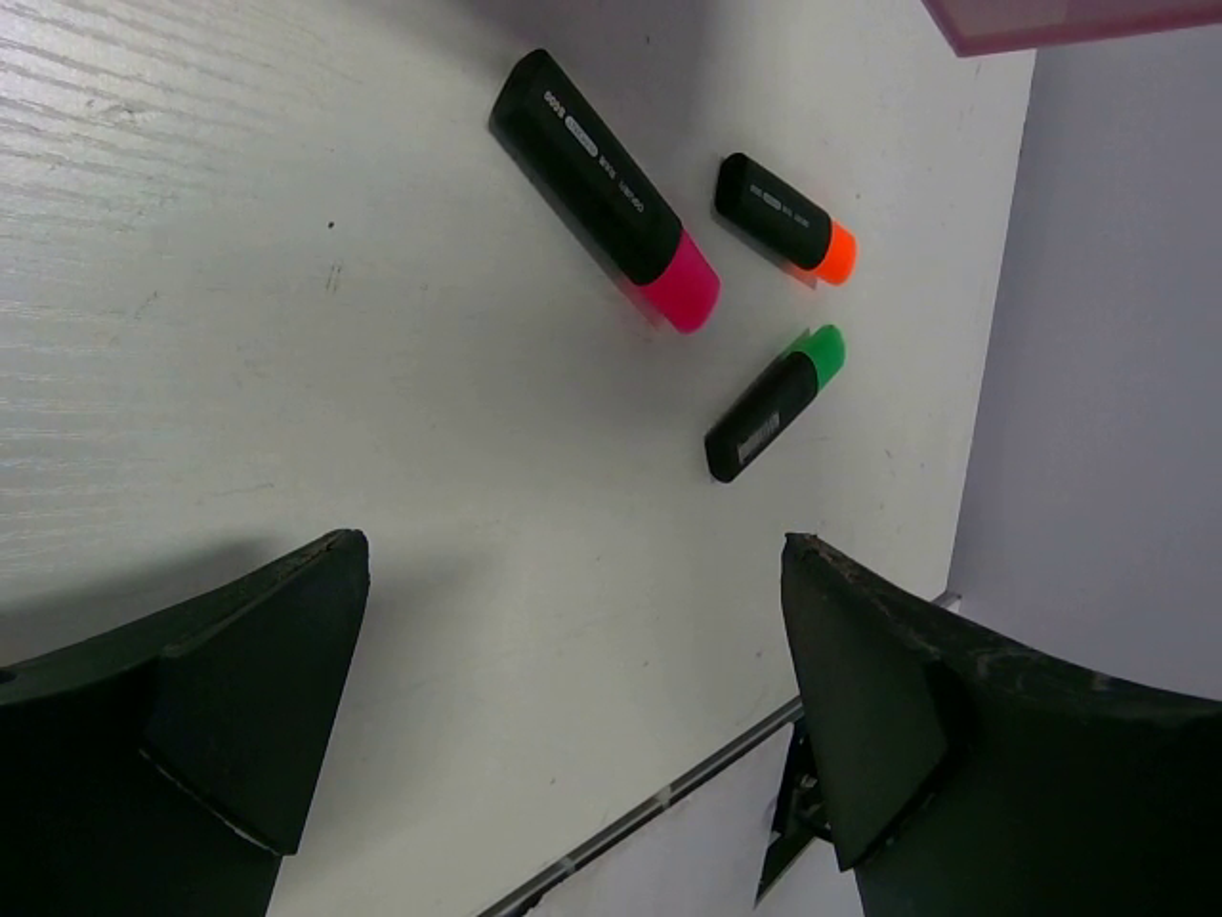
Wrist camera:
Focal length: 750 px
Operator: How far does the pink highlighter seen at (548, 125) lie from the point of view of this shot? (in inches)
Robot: around 7.8 inches
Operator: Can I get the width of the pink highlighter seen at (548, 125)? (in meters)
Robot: around 0.025 meters
